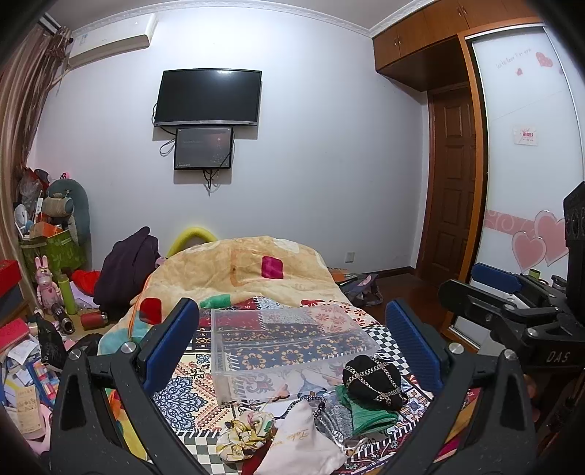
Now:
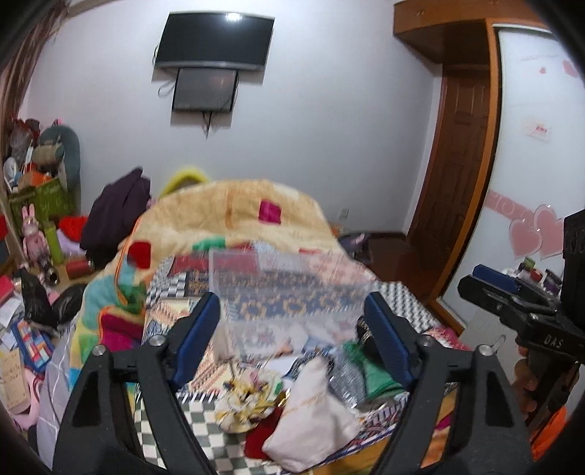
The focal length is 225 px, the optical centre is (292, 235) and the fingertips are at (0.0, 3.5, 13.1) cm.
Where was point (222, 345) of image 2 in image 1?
[225, 392]
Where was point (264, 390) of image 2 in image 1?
[256, 427]
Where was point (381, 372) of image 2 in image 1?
[367, 411]
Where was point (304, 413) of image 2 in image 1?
[288, 445]
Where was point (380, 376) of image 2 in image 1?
[365, 414]
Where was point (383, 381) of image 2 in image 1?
[368, 418]
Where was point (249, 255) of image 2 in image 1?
[252, 312]
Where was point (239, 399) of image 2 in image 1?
[238, 435]
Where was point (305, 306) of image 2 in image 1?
[302, 355]
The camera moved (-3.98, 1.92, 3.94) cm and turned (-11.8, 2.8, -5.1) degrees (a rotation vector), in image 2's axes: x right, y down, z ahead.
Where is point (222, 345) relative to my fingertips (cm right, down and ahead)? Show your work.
Same point in image 1: (225, 392)
Lens distortion: too large to triangulate
Depth: about 25.2 cm
Right of the camera: about -8.9 cm
Down from the camera: about 14.0 cm
From the fingertips = (right, down, depth) - fingertips = (-8.9, 14.0, 25.2) - (0.0, 3.5, 13.1) = (-8.9, 10.5, 12.1) cm
If I closed now, would that point be between the fingertips? no
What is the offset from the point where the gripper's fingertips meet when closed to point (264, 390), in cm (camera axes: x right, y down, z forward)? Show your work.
Same point in image 1: (256, 427)
Lens distortion: too large to triangulate
Depth: about 17.5 cm
Right of the camera: about -2.6 cm
Down from the camera: about 14.6 cm
From the fingertips = (right, down, depth) - fingertips = (-2.6, 14.6, 17.5) - (0.0, 3.5, 13.1) = (-2.6, 11.1, 4.4) cm
If I closed now, would that point be between the fingertips? no
